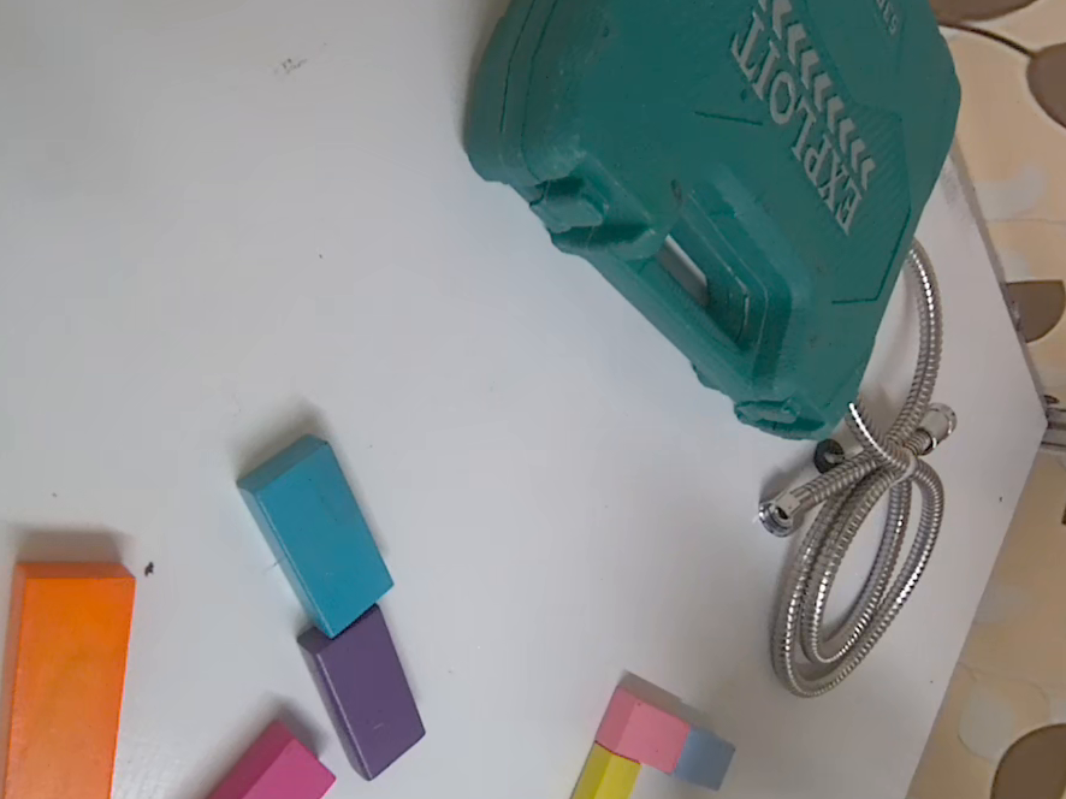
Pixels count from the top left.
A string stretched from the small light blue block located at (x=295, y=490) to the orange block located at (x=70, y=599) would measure 71 mm.
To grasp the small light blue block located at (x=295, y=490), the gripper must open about 31 mm.
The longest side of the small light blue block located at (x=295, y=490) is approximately 62 mm.
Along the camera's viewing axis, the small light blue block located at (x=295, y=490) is 259 mm out.
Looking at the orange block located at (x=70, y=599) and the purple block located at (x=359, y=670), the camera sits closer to the orange block.
